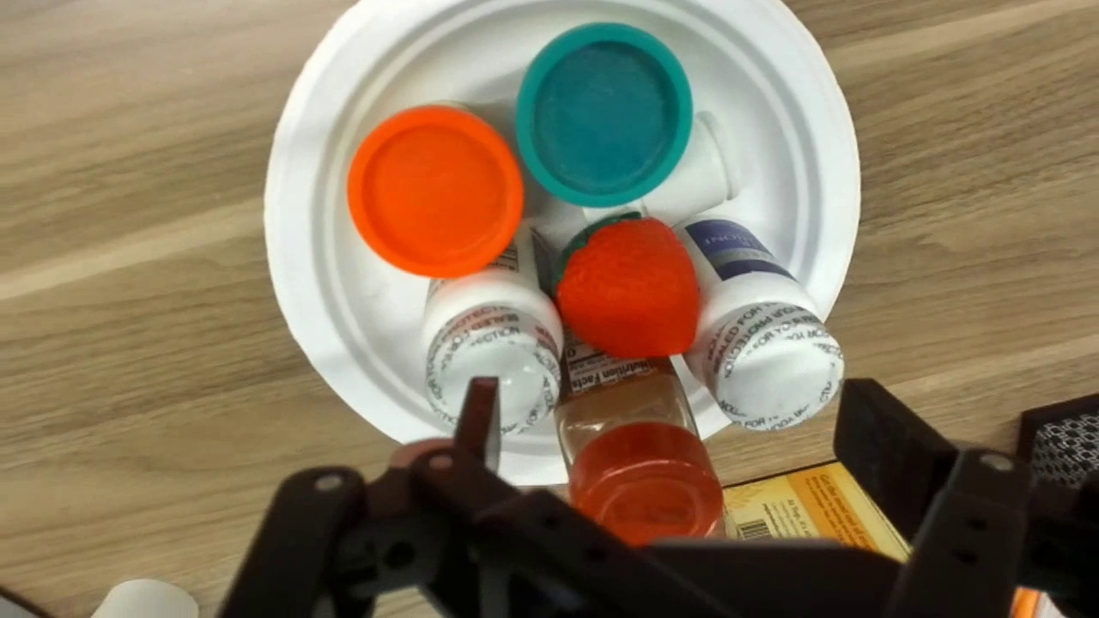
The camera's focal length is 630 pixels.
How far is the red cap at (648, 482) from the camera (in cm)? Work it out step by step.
Real span ≈ 4.1 cm
Edges: (570, 493), (714, 473)
Apparent span = sqrt((714 - 570)^2 + (493 - 473)^2) = 145 px
Depth = focal length * real span / apparent span = 630 * 4.1 / 145 = 17.8 cm
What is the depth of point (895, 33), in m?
0.224
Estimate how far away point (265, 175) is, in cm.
23.0
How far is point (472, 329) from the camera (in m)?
0.179
